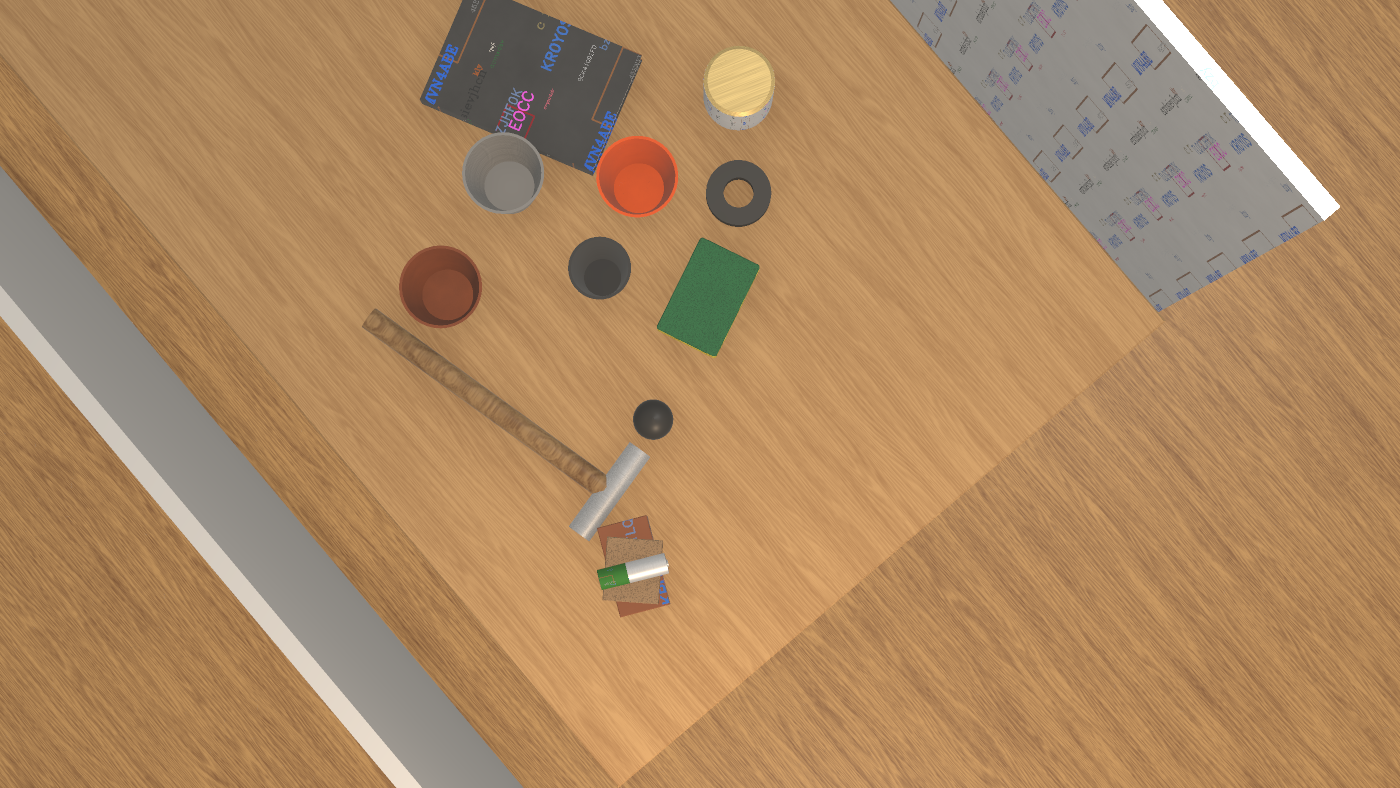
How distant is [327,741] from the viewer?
4.121 metres

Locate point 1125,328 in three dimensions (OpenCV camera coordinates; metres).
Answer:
(0.453, -0.070, 3.355)

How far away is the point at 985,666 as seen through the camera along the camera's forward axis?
4128 mm

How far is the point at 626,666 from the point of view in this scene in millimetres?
3334

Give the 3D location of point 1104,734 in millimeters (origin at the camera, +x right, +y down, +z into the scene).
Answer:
(529, 445, 4123)

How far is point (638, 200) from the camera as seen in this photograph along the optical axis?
132.19 inches

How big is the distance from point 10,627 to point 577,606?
43.67 inches

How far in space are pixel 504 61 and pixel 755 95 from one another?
280 mm

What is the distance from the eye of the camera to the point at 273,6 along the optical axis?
337.2cm

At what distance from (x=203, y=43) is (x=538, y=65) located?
362mm

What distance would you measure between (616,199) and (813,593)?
46.8 centimetres

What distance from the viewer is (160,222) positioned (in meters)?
3.359

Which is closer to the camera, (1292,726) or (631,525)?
(631,525)

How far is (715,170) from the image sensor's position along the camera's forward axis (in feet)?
10.972

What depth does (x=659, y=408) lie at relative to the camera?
3311mm

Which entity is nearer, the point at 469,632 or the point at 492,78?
the point at 492,78
